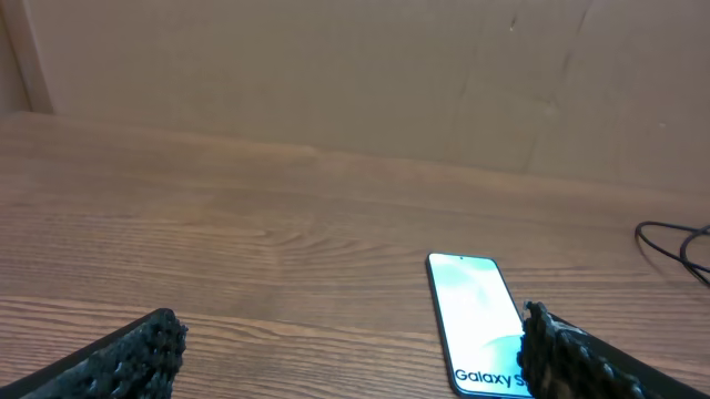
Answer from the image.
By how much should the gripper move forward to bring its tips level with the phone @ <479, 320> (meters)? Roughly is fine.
0.17 m

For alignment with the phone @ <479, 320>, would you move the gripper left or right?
Right

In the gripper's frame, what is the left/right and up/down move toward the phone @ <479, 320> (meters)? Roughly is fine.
0.11 m to the right, then 0.16 m down

